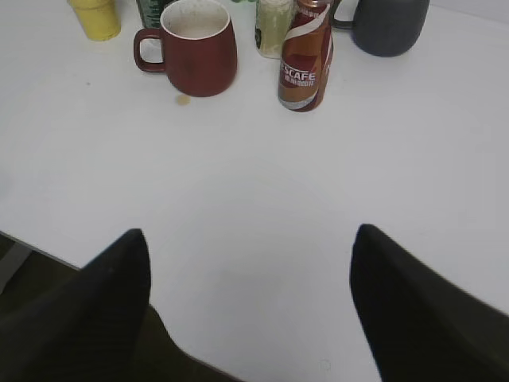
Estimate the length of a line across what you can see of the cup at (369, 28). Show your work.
Actual span: about 11.1 cm
Endpoints: (336, 28), (421, 28)
Span in the image = 421 - 336 = 85 px
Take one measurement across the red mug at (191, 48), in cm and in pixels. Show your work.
Actual span: about 12.2 cm
Endpoints: (134, 48), (235, 48)
Span in the image = 235 - 134 = 101 px
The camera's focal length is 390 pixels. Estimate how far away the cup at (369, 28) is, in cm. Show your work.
Depth = focal length * actual span / span in the image = 390 * 11.1 / 85 = 50.9 cm
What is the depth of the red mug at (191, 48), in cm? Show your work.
Depth = focal length * actual span / span in the image = 390 * 12.2 / 101 = 47.1 cm
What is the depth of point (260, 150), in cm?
43.5
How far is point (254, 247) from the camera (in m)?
0.37
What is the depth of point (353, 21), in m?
0.53
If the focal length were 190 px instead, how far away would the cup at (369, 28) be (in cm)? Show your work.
Depth = focal length * actual span / span in the image = 190 * 11.1 / 85 = 24.8 cm
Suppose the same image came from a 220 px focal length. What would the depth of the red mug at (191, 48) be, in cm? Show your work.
Depth = focal length * actual span / span in the image = 220 * 12.2 / 101 = 26.6 cm
